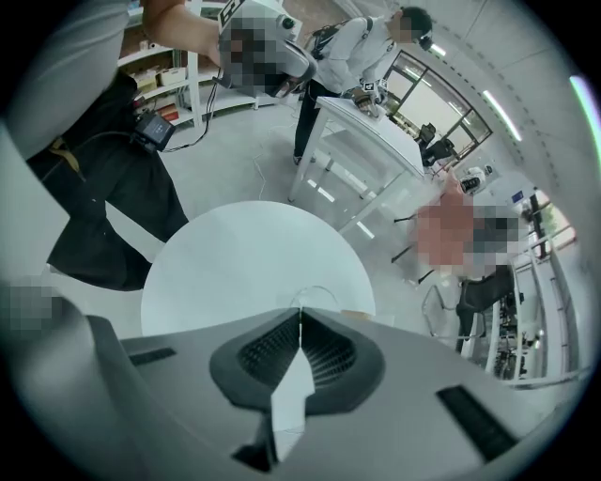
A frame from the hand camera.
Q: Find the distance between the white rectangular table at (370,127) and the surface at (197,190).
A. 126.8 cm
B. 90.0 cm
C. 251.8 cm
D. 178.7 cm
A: A
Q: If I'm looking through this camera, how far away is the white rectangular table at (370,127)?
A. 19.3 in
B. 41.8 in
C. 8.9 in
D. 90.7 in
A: A
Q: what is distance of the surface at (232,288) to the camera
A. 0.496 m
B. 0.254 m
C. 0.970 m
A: B
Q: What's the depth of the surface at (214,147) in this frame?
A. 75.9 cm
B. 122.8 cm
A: B
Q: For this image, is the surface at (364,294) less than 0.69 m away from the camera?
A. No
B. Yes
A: B
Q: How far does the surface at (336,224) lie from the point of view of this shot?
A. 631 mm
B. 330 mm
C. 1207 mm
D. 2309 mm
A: C
